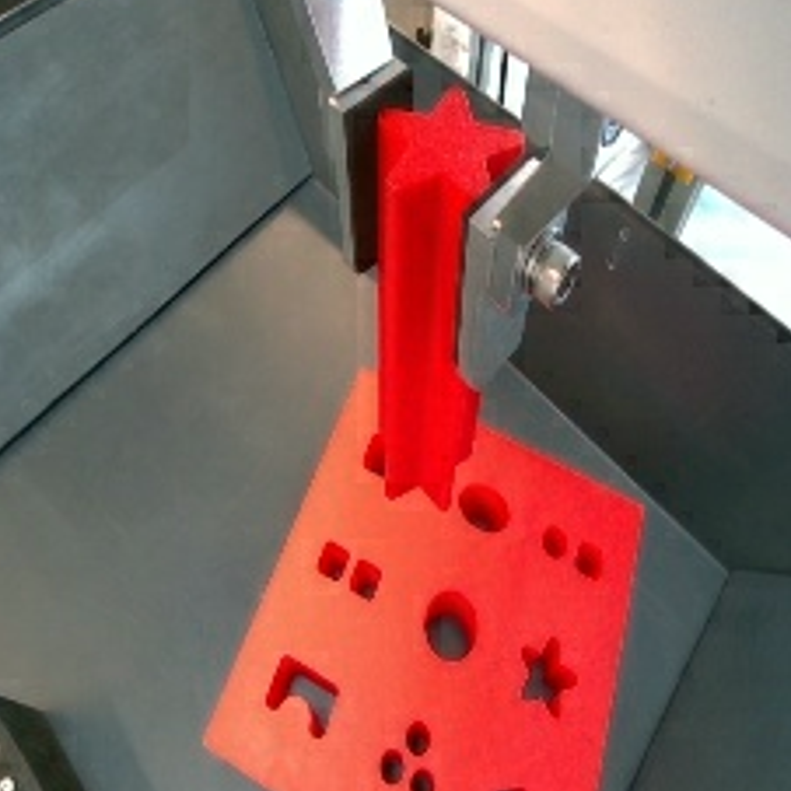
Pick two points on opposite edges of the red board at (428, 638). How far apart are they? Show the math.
Real size ~ 22.6 cm
Opposite edges: (277, 574), (605, 714)
Size in pixels = sqrt((605 - 277)**2 + (714 - 574)**2) = 357 px
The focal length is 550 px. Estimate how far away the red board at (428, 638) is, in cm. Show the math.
Depth = focal length * real size / size in pixels = 550 * 22.6 / 357 = 34.8 cm
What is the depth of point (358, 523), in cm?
39.1
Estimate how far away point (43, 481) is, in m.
0.454
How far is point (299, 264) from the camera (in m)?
0.547
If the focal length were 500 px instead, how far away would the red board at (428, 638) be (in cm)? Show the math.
Depth = focal length * real size / size in pixels = 500 * 22.6 / 357 = 31.7 cm
